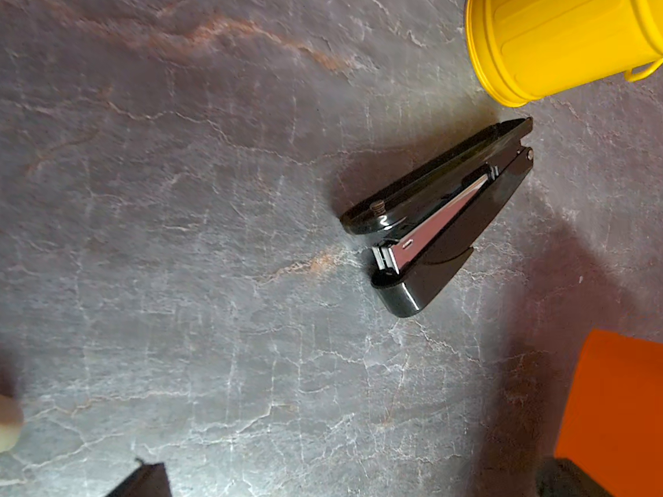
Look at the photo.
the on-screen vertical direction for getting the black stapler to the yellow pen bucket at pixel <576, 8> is up
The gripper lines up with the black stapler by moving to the right.
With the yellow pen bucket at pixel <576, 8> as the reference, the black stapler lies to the left in the picture.
